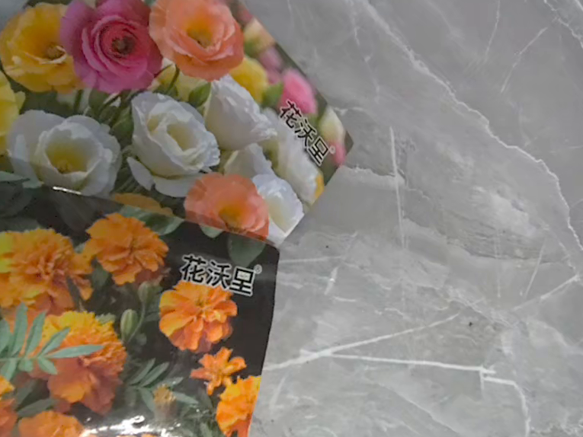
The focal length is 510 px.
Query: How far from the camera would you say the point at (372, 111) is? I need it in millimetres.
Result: 230 mm
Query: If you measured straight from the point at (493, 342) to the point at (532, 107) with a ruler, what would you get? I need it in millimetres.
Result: 118 mm
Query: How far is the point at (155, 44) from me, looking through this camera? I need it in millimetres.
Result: 198 mm
